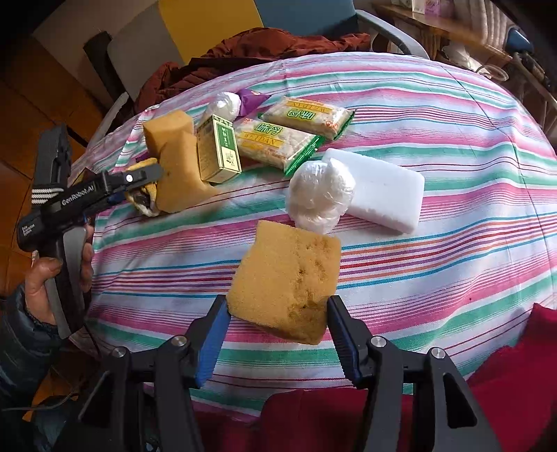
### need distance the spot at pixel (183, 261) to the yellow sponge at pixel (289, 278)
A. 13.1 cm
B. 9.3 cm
A

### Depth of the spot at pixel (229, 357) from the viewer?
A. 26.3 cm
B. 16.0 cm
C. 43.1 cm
B

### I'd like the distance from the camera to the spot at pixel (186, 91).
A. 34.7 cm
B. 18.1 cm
A

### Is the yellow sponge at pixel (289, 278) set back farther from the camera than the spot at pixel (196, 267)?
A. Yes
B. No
B

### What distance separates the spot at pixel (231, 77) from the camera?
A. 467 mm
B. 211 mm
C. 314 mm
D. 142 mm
C

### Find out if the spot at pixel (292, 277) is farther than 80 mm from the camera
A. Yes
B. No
A

